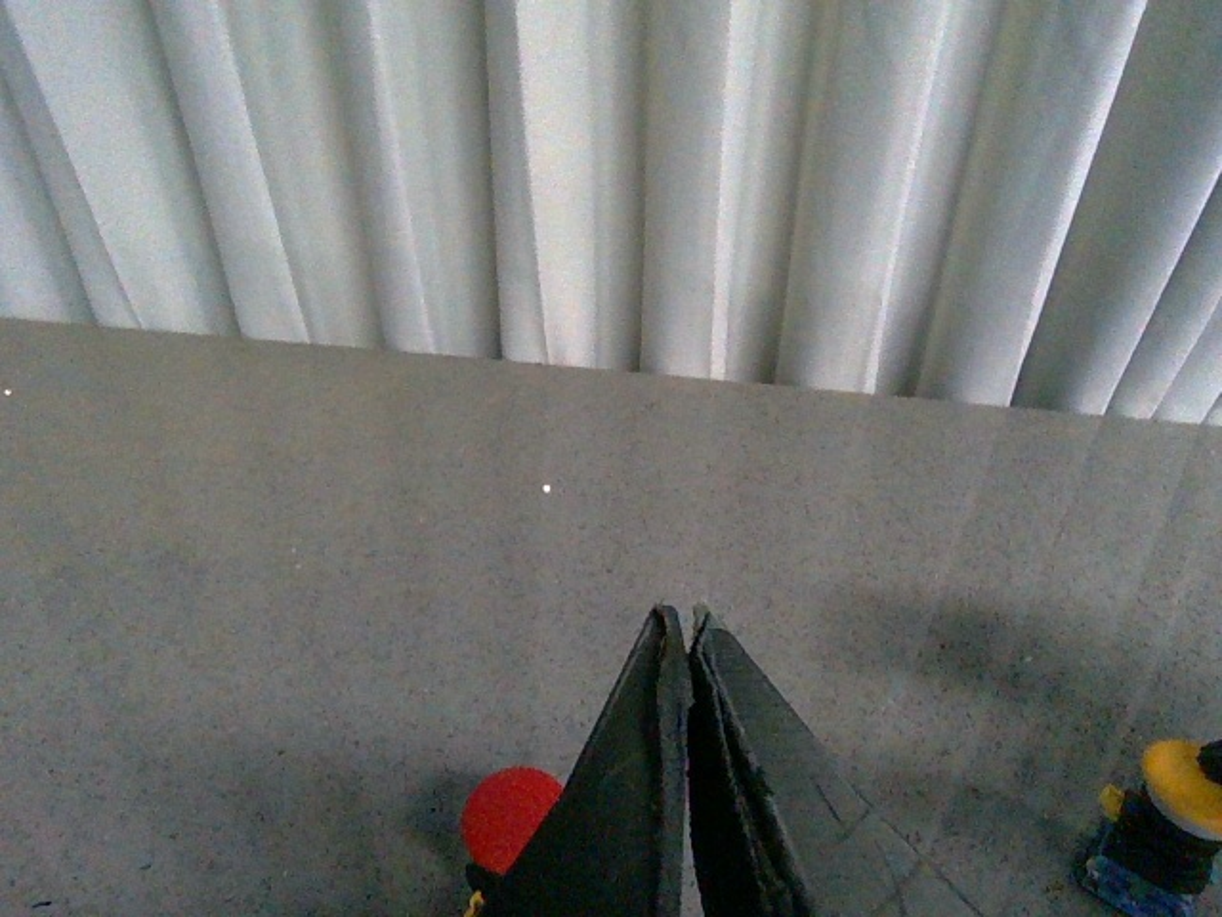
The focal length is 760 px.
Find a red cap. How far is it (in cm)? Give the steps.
Position in the image: (508, 818)
Endpoints: (472, 858), (533, 768)
Size in the image = √((533 - 472)² + (858 - 768)²) = 109 px
Real size ≈ 3.6 cm
Depth = focal length × real size / size in the image = 760 × 3.6 / 109 = 25.1 cm
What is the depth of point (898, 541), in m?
0.514
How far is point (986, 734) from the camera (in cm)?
37.6
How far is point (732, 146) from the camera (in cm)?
60.2
